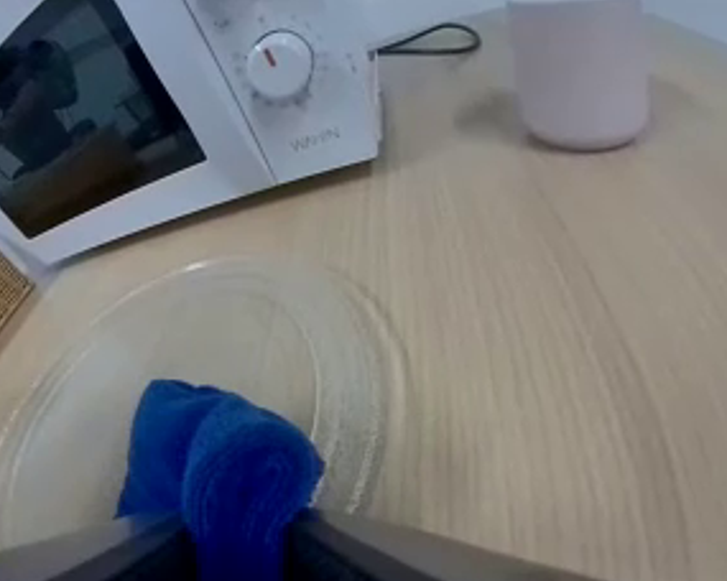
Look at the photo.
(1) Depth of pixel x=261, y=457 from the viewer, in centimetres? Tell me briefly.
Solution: In camera coordinates, pixel x=261, y=457 has a depth of 7.1 centimetres.
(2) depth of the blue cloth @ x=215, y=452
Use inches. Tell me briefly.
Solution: The blue cloth @ x=215, y=452 has a depth from the camera of 2.7 inches.
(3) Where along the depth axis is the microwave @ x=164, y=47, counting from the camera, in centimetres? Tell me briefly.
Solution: The microwave @ x=164, y=47 lies at roughly 21.3 centimetres from the camera.
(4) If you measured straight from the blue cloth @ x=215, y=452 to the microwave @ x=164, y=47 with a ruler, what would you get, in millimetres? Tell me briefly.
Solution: The actual distance between the blue cloth @ x=215, y=452 and the microwave @ x=164, y=47 is close to 262 millimetres.
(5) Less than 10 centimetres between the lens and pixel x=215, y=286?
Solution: Nope
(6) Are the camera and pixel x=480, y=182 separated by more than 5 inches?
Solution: Yep
